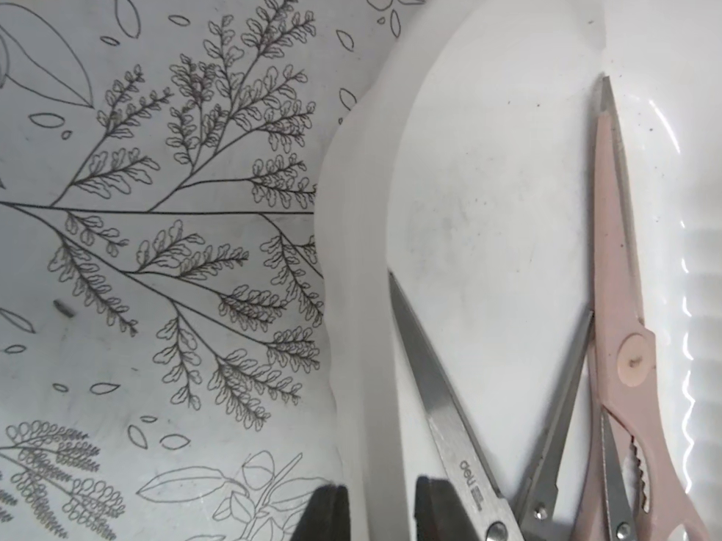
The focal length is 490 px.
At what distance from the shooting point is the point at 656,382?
6.99 inches

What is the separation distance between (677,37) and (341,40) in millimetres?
94

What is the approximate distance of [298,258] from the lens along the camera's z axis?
0.13m

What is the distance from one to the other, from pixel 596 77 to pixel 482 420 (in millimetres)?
109

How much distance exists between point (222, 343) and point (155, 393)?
0.74 inches

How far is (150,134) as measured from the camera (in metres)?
0.12

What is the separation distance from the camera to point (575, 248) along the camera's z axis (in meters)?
0.17

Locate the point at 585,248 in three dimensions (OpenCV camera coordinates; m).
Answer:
(0.076, -0.008, 0.166)

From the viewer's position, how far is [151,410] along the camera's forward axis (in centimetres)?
12.5

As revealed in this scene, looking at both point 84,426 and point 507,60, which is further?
point 507,60

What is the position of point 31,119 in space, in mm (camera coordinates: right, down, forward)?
(-71, -31, 107)

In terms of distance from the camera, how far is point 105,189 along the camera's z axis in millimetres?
114

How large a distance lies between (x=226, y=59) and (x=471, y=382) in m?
0.11

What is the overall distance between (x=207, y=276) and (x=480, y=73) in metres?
0.09

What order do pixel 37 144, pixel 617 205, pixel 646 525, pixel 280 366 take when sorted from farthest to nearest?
pixel 646 525, pixel 617 205, pixel 280 366, pixel 37 144

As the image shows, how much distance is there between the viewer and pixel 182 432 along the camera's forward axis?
128mm

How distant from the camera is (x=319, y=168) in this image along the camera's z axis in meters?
0.13

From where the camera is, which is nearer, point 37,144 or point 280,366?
point 37,144

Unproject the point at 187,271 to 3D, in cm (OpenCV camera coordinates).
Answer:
(-4.2, 0.0, 12.3)

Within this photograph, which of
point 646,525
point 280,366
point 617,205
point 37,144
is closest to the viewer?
point 37,144

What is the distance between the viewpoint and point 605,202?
16.1cm

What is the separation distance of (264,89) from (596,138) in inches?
4.24
